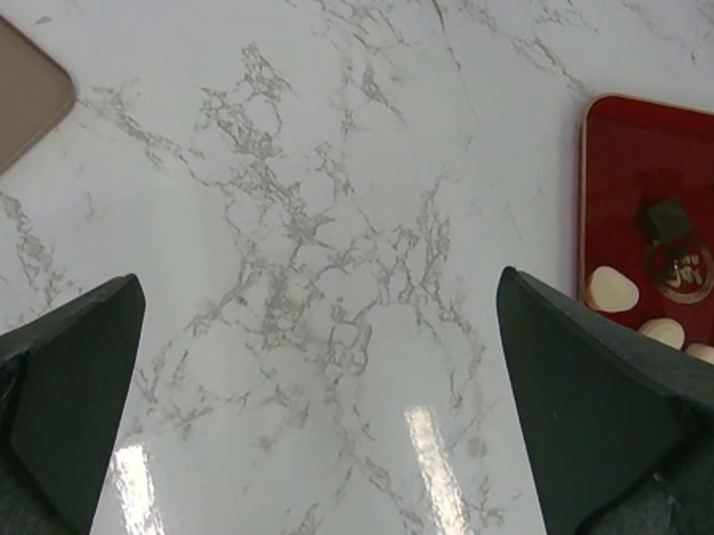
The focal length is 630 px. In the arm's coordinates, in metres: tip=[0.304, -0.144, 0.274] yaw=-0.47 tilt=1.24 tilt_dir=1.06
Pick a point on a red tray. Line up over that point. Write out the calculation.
Red tray: pixel (646, 152)
Where the gripper would land: (274, 387)
Gap right in the image ≈ 0.281 m
Gap up in the image ≈ 0.174 m
Image right, in the arm's axes = (cos(yaw), sin(yaw)) = (cos(-0.47), sin(-0.47)) = (0.892, -0.453)
Image up, in the arm's axes = (-sin(yaw), cos(yaw)) = (0.453, 0.892)
Move = gap right * image right + gap up * image up = 0.281 * (0.892, -0.453) + 0.174 * (0.453, 0.892) = (0.329, 0.028) m
Target = tip + move = (0.304, -0.144) + (0.329, 0.028) = (0.633, -0.116) m
Distance to move = sqrt(0.329^2 + 0.028^2) = 0.330 m
Lined up before the move (within 0.02 m)? 0.330 >= 0.02, so no
